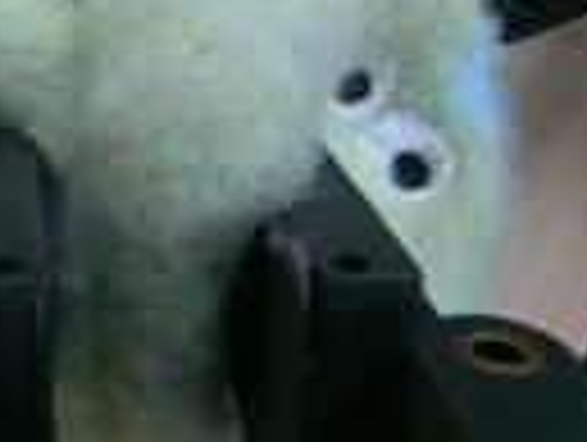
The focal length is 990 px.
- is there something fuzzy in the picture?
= yes, there's a fuzzy pale green thing in view.
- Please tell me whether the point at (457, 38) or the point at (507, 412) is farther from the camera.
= point at (457, 38)
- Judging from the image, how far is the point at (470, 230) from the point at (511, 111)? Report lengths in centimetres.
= 11.5
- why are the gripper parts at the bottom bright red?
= they aren't red, the gripper parts are black.
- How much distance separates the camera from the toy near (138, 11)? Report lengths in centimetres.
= 8.4
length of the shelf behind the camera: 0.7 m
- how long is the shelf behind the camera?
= 0.7 m
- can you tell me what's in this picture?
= a fuzzy pale green plush-looking thing with two dark eye-like spots ringed in white sits up close against black gripper parts, with a brownish surface off to the right.
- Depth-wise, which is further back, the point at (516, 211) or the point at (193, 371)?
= point at (516, 211)
